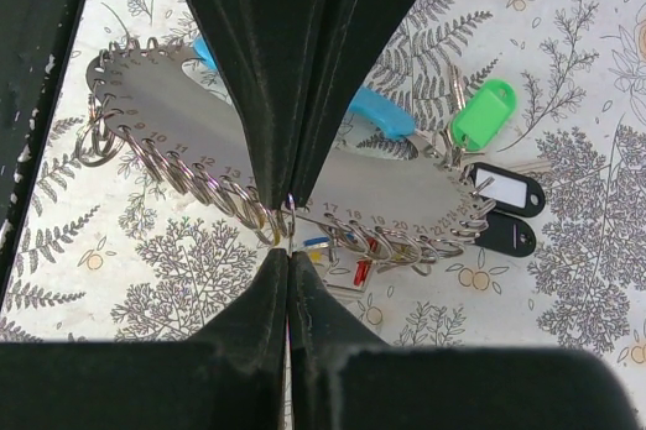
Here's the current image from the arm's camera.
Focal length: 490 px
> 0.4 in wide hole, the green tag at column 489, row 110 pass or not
no
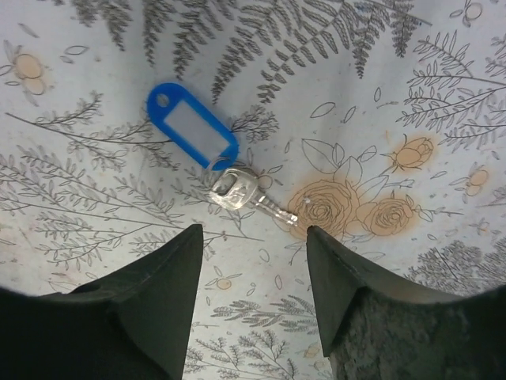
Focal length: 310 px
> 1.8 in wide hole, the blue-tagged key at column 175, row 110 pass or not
yes
